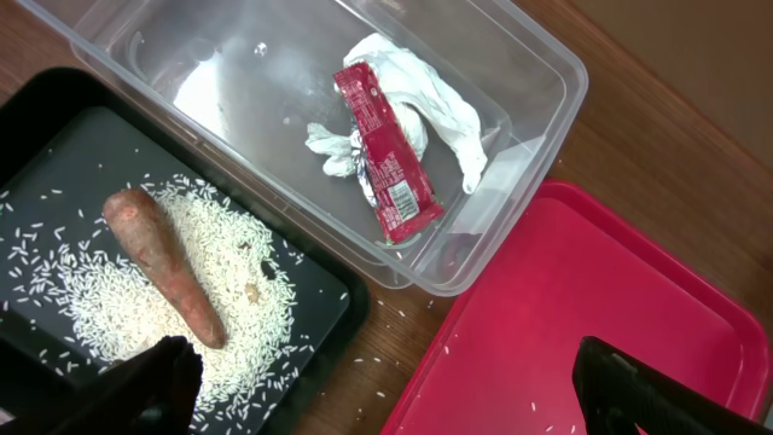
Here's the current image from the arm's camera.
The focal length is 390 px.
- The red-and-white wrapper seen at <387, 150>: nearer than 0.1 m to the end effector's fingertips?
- no
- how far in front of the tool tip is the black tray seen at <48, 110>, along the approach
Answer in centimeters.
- 21.0 cm
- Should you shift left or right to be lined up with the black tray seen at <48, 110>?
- left
